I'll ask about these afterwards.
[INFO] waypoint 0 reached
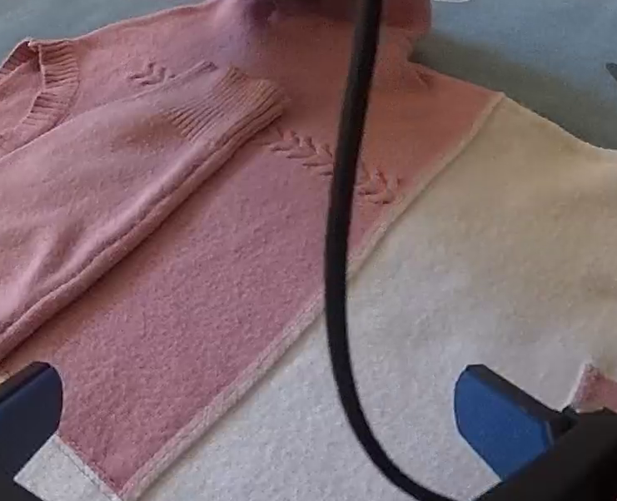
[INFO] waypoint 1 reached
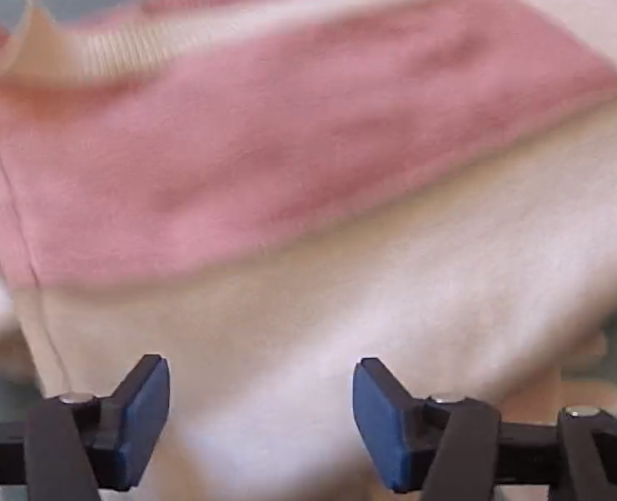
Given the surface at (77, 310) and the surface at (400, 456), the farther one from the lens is the surface at (77, 310).
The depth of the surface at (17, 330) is 17.1 cm.
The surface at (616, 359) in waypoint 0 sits 22.1 cm from the camera.
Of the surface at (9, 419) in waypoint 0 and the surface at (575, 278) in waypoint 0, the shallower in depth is the surface at (9, 419) in waypoint 0.
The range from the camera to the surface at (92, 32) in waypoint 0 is 39.5 cm.
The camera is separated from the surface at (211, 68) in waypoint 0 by 35.5 cm.
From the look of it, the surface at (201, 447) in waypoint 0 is 19.6 cm from the camera.
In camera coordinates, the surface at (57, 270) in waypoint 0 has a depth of 24.6 cm.
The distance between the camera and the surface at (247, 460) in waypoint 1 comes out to 16.0 cm.
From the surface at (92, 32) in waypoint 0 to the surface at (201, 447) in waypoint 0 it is 31.6 cm.
